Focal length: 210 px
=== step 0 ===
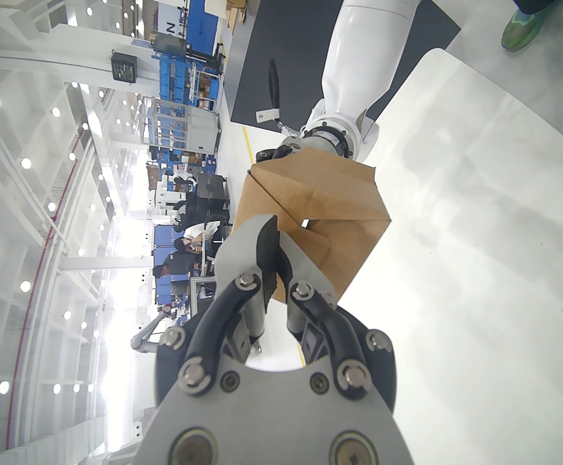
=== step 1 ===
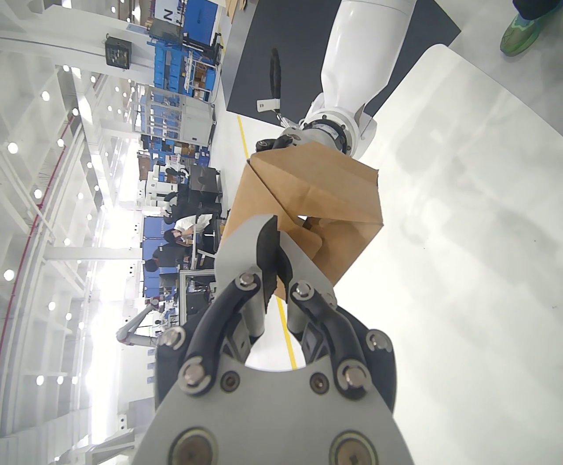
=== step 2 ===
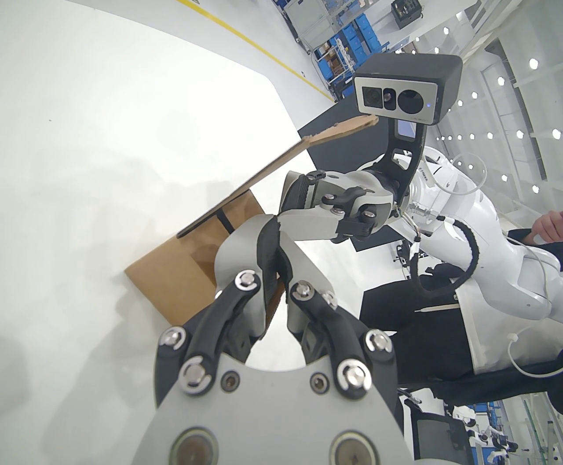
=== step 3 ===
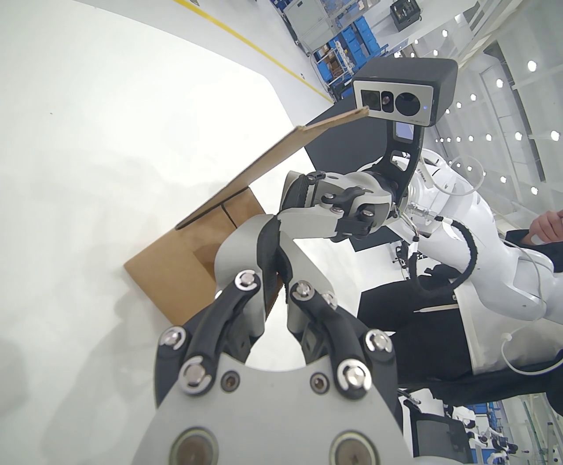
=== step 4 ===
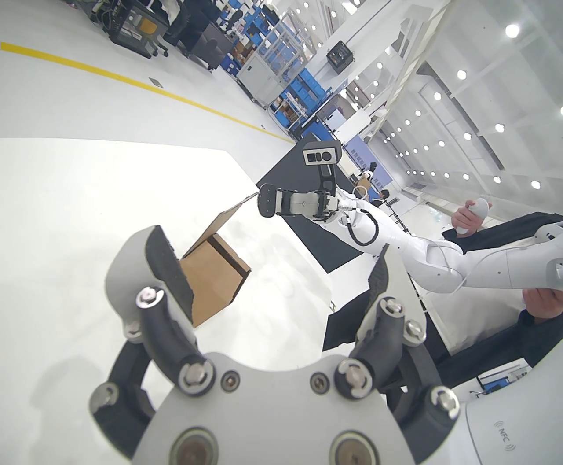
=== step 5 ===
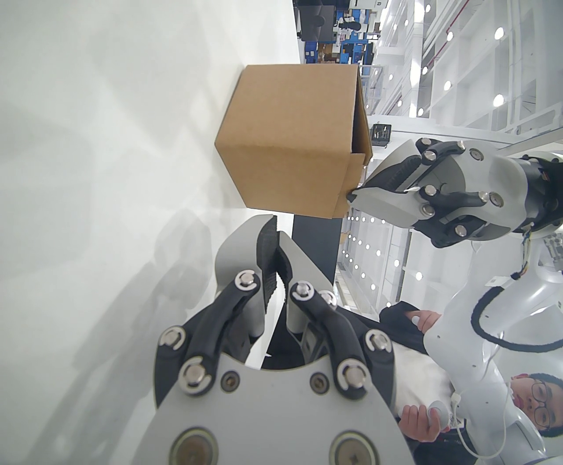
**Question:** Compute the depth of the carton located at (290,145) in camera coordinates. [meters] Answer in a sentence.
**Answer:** It's roughly 0.12 m from the lens.

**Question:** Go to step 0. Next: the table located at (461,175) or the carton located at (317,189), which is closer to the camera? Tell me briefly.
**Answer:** The carton, by the look of it.

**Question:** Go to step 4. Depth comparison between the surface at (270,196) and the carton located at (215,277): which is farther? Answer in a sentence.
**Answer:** My answer is the surface at (270,196).

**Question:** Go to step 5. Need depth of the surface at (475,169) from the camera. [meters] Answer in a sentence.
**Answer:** The surface at (475,169) sits about 0.14 m away.

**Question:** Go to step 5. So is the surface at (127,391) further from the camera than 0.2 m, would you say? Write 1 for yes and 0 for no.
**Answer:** 0

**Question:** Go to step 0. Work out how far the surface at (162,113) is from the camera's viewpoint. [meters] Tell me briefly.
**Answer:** About 5.12 m.

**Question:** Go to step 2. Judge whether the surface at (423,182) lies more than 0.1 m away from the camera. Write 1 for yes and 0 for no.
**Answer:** 1

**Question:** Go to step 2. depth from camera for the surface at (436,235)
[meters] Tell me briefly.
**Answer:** Roughly 0.27 m from the viewpoint.

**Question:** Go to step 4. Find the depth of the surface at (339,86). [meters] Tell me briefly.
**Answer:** 5.99 m.

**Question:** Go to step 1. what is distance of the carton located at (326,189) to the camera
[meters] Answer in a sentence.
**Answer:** I'd say 0.13 m.

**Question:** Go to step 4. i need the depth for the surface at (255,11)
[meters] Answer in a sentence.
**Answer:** I'd estimate 4.94 m.

